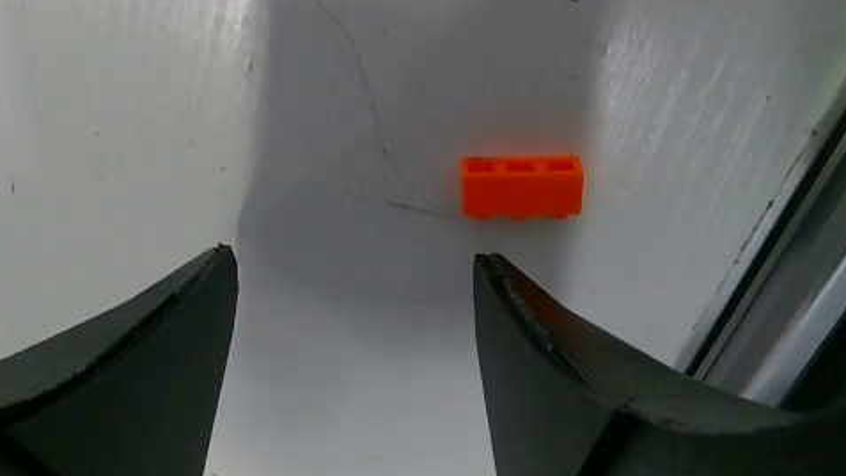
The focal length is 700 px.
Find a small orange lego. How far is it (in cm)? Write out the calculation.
Position in the image: (511, 189)
Opposite edges: (463, 188), (582, 188)
Span in the image = 582 - 463 = 119 px
Real span ≈ 2.4 cm
Depth = focal length × real span / span in the image = 700 × 2.4 / 119 = 14.1 cm
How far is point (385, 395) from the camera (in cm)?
17.6
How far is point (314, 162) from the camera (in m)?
0.15
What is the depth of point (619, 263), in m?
0.15
